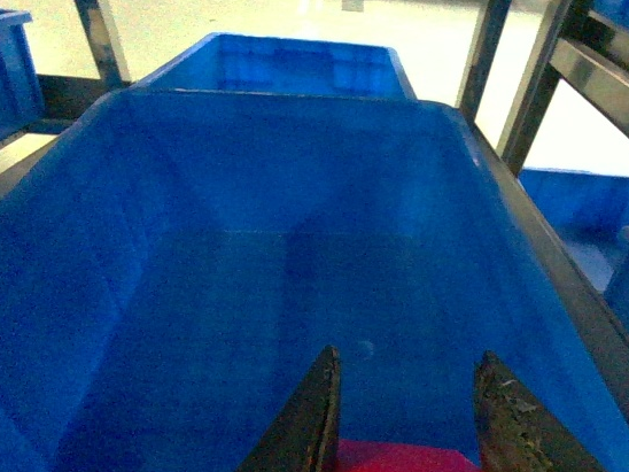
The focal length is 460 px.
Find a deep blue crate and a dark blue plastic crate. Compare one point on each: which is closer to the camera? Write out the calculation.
Deep blue crate: pixel (223, 62), depth ~ 83.1 cm
Dark blue plastic crate: pixel (197, 238), depth ~ 51.2 cm
Depths: 51.2 < 83.1
Closer to the camera: dark blue plastic crate
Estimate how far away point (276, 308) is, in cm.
45.4
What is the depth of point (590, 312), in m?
0.45
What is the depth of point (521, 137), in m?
0.84
